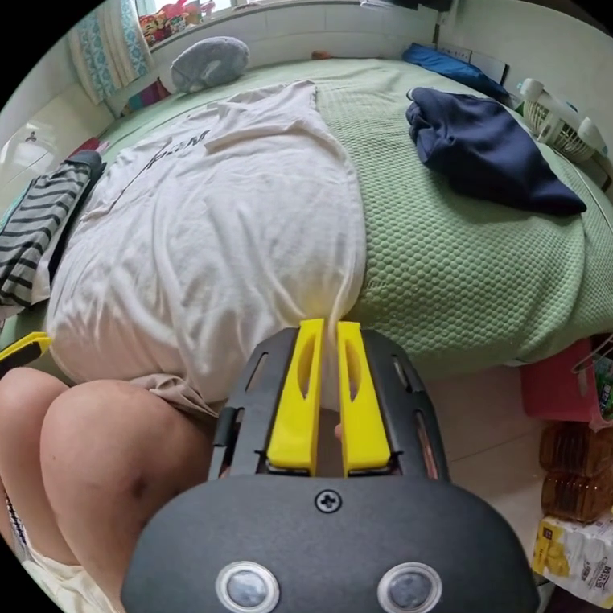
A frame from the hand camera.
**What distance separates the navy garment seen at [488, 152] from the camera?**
19.1 cm

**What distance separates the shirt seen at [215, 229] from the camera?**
23.7 cm

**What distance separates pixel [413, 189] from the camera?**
23.9 cm

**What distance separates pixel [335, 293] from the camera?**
20.3 cm

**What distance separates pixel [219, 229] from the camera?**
23.5 cm

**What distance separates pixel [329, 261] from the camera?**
20.5 cm

